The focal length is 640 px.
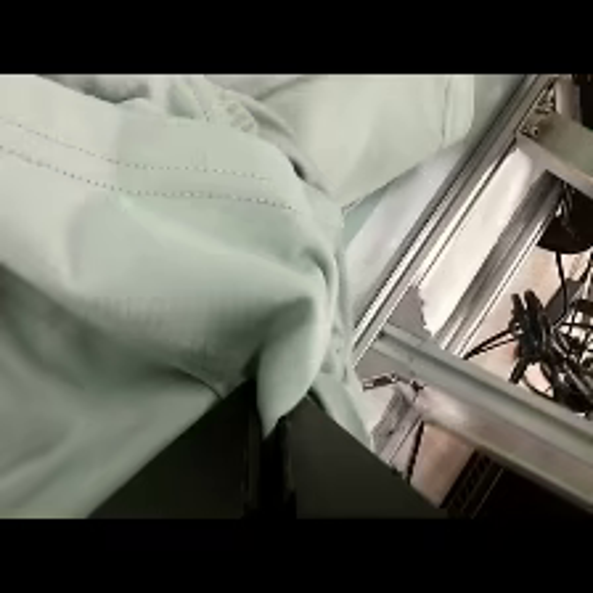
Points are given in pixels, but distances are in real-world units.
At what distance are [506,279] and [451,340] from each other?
0.079 meters

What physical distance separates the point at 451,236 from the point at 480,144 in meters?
0.061

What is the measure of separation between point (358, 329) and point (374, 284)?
2.8 centimetres

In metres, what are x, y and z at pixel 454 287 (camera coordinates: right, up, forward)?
(0.128, 0.014, 0.459)

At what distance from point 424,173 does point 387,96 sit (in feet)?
0.242

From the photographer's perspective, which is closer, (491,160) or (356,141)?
(356,141)

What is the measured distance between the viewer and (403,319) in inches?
15.08

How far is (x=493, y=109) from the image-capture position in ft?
1.320

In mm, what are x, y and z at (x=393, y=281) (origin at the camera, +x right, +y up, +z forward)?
(69, 15, 376)

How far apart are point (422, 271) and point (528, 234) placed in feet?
0.589

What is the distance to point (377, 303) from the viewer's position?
1.221 feet

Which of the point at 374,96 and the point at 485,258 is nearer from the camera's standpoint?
the point at 374,96

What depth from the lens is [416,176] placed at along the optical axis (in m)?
0.364

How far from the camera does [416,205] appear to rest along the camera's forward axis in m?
0.376

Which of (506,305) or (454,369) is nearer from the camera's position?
(454,369)

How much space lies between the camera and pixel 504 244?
1.634ft

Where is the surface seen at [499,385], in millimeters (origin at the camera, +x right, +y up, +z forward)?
(120, -42, 343)

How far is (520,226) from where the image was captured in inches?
19.96

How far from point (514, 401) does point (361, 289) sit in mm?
102

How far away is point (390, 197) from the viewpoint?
1.154ft

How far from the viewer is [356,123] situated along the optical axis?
0.294m
